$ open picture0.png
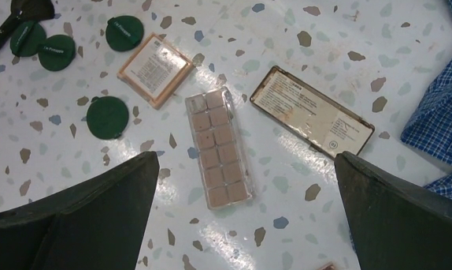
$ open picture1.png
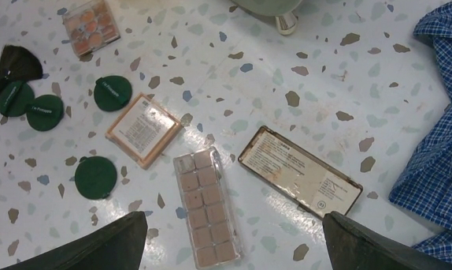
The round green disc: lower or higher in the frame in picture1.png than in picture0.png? lower
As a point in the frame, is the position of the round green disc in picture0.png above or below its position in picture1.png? above
